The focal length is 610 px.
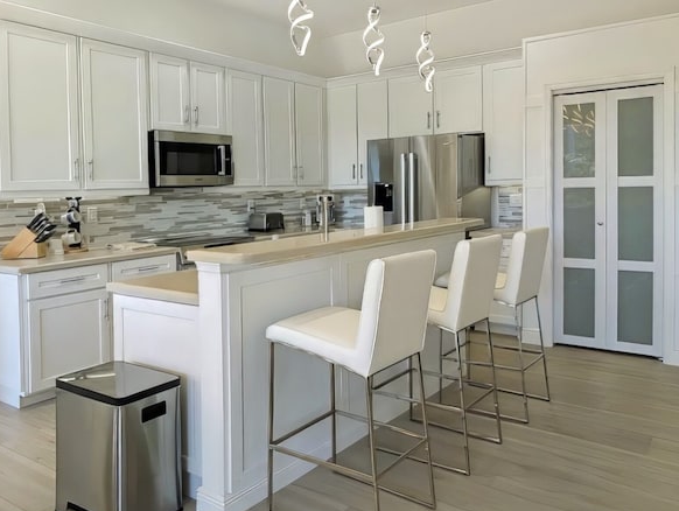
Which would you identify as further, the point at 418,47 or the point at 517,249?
the point at 418,47

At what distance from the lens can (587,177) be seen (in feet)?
15.3

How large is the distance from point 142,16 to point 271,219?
2041 millimetres

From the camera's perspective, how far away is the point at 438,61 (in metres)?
5.56

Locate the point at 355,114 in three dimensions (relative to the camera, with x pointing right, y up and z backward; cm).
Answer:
(16, 143, -619)

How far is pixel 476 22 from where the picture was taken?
18.3 ft

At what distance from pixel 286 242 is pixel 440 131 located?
3.39 metres

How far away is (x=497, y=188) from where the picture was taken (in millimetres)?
5696

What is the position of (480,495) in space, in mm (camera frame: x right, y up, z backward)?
(591, -1008, -2537)

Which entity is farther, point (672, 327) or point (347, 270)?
point (672, 327)

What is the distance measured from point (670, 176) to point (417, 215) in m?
2.13

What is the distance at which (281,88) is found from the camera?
5734 millimetres

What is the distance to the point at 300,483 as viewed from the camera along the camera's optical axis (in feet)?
8.72

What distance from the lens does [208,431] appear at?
237 centimetres

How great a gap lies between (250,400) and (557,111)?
3.52m

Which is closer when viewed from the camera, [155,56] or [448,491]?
[448,491]

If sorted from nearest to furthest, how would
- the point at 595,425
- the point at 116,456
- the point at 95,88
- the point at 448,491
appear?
the point at 116,456 < the point at 448,491 < the point at 595,425 < the point at 95,88

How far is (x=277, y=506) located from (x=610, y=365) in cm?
289

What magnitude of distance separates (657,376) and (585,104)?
206 centimetres

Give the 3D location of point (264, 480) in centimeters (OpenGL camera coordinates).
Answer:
(-31, -93, -252)

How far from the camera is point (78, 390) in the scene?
2285 millimetres

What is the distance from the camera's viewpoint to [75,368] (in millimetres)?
3825

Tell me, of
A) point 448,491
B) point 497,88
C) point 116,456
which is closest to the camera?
point 116,456
